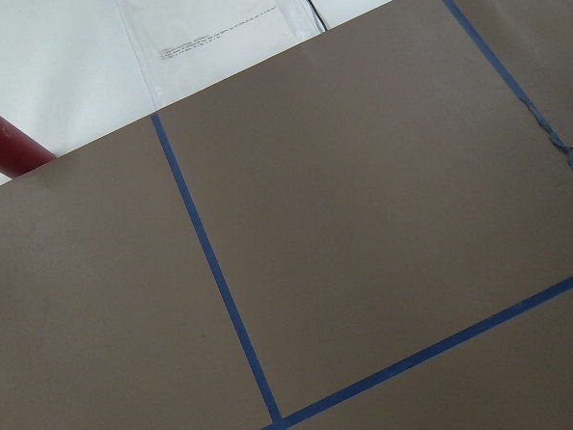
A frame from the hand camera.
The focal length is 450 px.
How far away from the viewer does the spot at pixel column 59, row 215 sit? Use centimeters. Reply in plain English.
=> Relative to the camera, the spot at pixel column 59, row 215 sits at a depth of 55.2 cm.
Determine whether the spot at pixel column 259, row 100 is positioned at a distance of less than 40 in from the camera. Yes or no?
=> Yes
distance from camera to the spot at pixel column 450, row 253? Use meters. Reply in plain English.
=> The spot at pixel column 450, row 253 has a depth from the camera of 0.474 m.
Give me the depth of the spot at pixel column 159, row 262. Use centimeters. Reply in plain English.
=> The distance between the lens and the spot at pixel column 159, row 262 is 51.5 cm.
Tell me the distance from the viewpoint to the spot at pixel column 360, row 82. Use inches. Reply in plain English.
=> In this image, the depth of the spot at pixel column 360, row 82 is roughly 21.9 in.
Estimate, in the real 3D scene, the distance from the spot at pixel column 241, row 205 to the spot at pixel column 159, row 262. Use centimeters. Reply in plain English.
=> The 3D distance between the spot at pixel column 241, row 205 and the spot at pixel column 159, row 262 comes to 11.4 cm.
